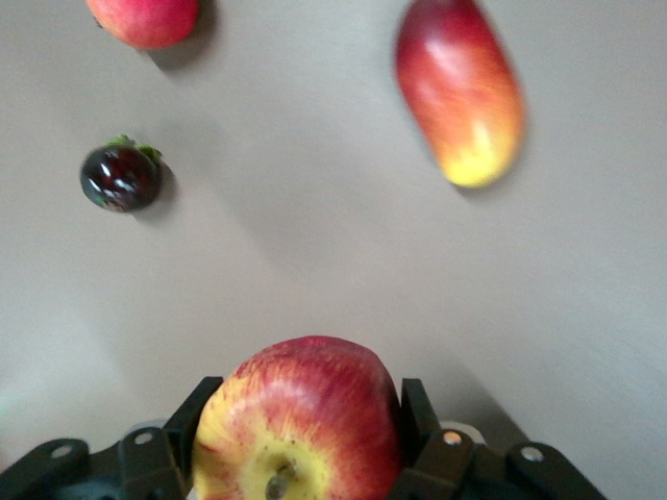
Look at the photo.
Between the spot at [184, 74] and the small round red-yellow apple located at [299, 422], the distance is 328 mm.
Measured from the camera, the small round red-yellow apple located at [299, 422] is 112 mm away.
Judging by eye, the spot at [179, 77] is 344 mm from the camera.
